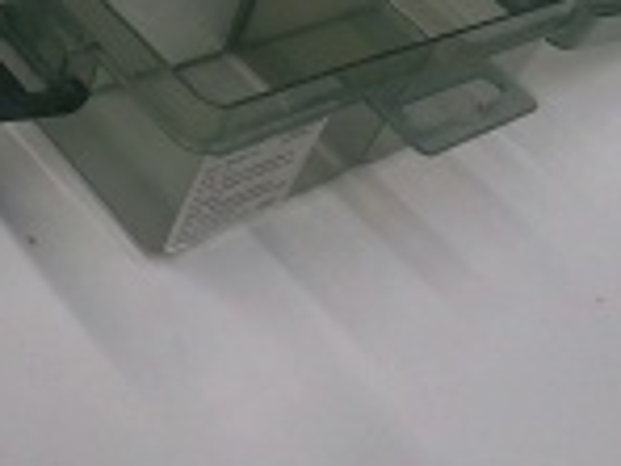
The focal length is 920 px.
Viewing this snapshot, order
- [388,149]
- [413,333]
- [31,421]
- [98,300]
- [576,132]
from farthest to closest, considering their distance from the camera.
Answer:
1. [576,132]
2. [388,149]
3. [413,333]
4. [98,300]
5. [31,421]

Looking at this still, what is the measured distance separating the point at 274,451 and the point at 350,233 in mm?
62

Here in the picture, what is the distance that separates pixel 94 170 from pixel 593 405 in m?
0.12

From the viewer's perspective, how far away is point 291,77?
8.82 inches

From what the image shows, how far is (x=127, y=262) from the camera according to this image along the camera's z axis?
178 mm

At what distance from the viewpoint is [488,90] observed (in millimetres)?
204

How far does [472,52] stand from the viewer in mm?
206

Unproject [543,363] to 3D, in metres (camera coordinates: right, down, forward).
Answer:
(0.049, 0.028, 0.207)

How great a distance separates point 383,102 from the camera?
184 millimetres

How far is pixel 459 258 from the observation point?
0.22 metres

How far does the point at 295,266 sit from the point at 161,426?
0.05 metres

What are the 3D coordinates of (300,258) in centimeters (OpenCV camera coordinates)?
(-0.3, 0.5, 19.9)

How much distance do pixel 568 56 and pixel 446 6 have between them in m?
0.06

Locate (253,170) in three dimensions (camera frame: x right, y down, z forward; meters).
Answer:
(-0.012, -0.012, 0.178)

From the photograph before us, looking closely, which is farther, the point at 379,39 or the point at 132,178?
the point at 379,39

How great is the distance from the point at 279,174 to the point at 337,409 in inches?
1.93

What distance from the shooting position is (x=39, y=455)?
14.4cm

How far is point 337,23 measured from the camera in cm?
20.8

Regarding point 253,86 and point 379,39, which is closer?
point 379,39

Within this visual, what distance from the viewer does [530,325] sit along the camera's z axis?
0.698 ft

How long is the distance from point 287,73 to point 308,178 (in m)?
0.03

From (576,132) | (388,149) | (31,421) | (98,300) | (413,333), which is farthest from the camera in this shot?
(576,132)

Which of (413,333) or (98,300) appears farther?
(413,333)
